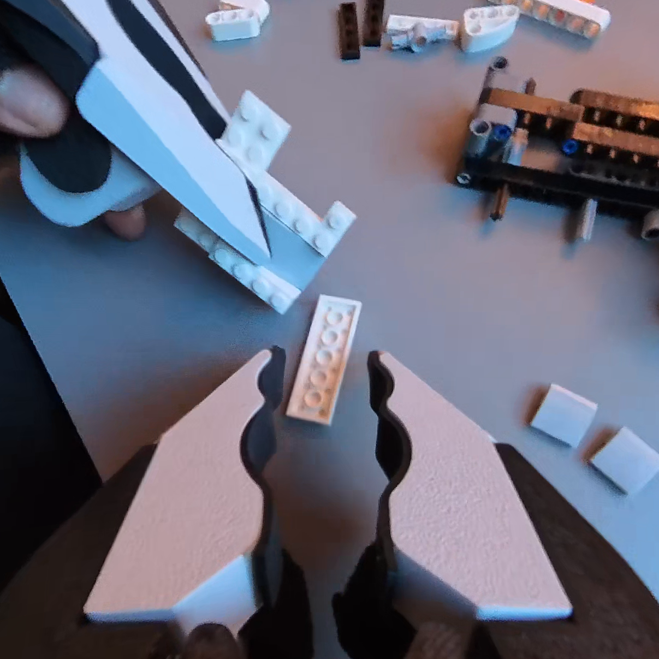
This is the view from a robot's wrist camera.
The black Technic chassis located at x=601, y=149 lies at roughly 16.8 cm from the camera.
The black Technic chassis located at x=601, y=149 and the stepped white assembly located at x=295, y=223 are 11.2 cm apart.
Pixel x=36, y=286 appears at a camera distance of 18.8 cm.
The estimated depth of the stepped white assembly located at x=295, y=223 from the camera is 15.5 cm.
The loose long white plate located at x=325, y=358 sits 16.3 cm from the camera.
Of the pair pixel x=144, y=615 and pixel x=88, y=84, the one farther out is pixel x=88, y=84.
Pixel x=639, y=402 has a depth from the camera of 14.8 cm.
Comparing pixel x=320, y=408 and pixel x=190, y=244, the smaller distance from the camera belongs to pixel x=320, y=408.
